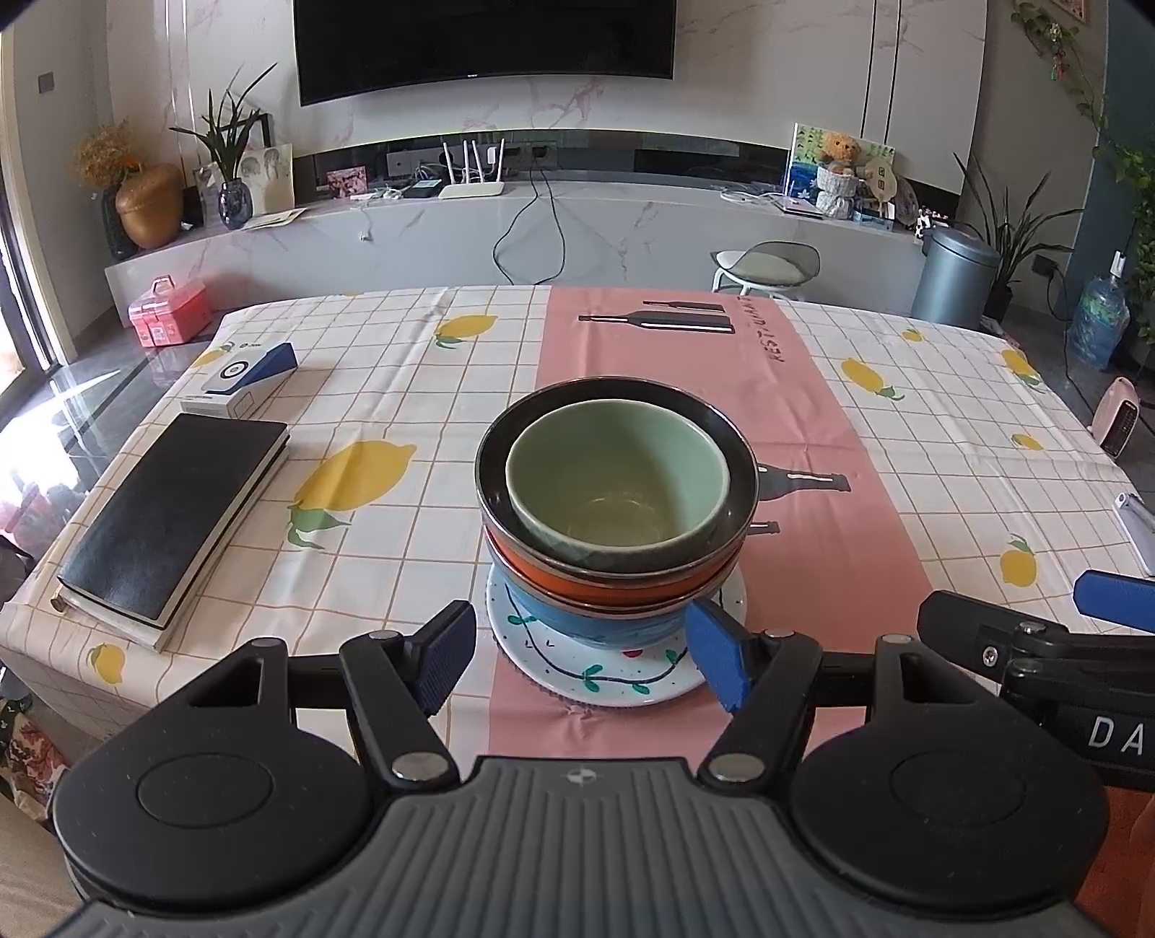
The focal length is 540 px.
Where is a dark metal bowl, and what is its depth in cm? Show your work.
Position in the image: (735, 516)
Opposite edges: (475, 479), (757, 479)
Apparent size = 757 - 475 = 282 px
Actual size ≈ 12.0 cm
Distance from the camera = focal length * actual size / apparent size = 540 * 12.0 / 282 = 23.0 cm
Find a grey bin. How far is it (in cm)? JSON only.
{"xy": [960, 265], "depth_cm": 119.7}
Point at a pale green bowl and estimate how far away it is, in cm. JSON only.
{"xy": [615, 483], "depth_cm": 26.2}
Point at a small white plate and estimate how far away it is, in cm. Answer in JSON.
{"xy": [579, 672], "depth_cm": 25.7}
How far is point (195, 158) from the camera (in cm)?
137.1
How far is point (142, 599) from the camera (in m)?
0.258
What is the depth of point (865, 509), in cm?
36.5
